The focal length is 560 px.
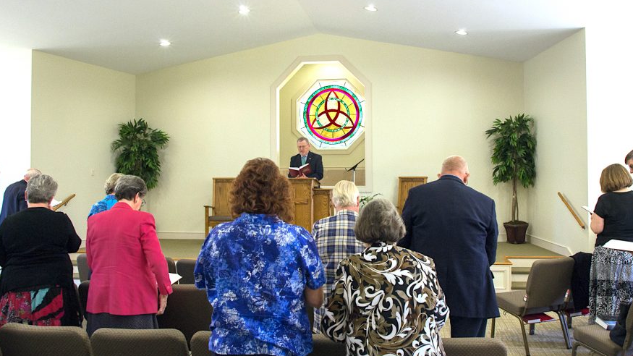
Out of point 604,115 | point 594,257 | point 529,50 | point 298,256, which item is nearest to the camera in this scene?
point 298,256

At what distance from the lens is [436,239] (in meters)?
2.88

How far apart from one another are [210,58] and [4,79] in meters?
3.37

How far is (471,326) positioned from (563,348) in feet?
6.16

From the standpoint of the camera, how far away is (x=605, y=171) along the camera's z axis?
12.7 feet

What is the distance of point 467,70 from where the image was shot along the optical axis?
9.52m

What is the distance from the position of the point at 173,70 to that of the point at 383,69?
12.6 feet

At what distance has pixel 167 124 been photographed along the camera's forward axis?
10314 millimetres

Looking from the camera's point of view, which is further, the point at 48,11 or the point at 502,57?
the point at 502,57

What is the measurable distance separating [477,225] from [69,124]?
7.73 metres

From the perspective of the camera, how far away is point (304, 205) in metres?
7.67

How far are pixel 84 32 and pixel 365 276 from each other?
7.22 meters

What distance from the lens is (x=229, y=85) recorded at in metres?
10.1

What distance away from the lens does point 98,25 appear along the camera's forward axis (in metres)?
7.65

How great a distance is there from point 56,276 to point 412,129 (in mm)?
7522

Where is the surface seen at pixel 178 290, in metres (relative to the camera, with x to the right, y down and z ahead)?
(-0.80, 0.66, 3.26)

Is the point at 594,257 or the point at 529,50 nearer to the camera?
the point at 594,257

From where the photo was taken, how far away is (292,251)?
1.86 metres

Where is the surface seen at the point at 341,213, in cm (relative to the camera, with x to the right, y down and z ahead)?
(13, 18, 288)

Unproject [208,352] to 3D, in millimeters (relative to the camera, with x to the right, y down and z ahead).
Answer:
(-419, 680, 2170)

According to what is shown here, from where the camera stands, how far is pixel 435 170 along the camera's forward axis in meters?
9.65

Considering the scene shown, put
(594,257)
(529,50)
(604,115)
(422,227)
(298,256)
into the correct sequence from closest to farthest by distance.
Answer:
1. (298,256)
2. (422,227)
3. (594,257)
4. (604,115)
5. (529,50)
